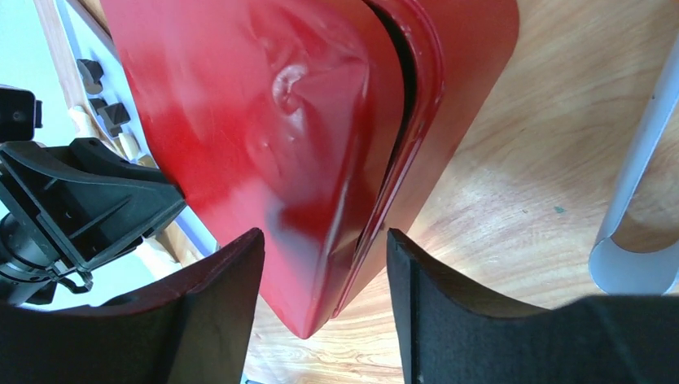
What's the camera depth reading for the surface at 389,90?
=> 8.0cm.
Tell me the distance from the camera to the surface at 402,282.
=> 10.9cm.
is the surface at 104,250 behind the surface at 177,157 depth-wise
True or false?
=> True.
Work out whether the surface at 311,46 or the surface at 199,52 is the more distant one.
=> The surface at 199,52.
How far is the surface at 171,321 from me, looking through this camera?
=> 6.5cm.
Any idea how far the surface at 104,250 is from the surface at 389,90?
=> 24.7cm.
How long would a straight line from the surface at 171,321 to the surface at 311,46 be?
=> 6.6cm.
